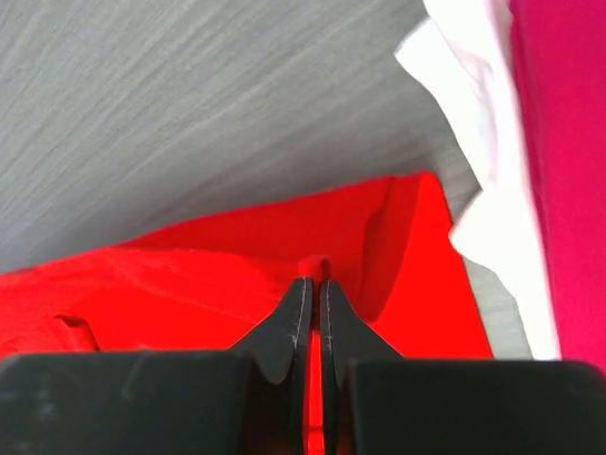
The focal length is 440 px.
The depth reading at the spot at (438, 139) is 200 mm.
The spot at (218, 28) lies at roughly 242 mm from the camera.
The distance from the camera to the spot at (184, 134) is 280 mm.
